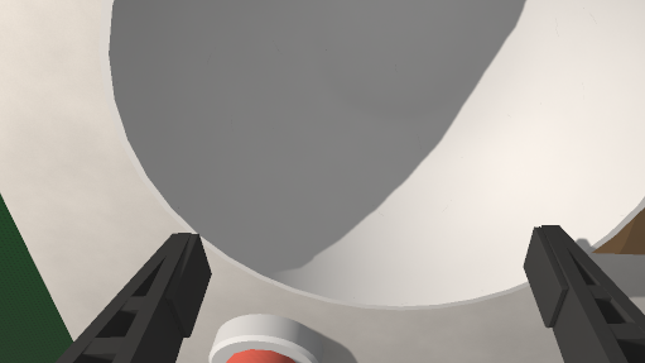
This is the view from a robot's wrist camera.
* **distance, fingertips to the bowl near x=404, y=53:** 13 cm
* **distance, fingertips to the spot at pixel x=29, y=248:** 32 cm
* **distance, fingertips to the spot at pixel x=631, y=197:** 12 cm
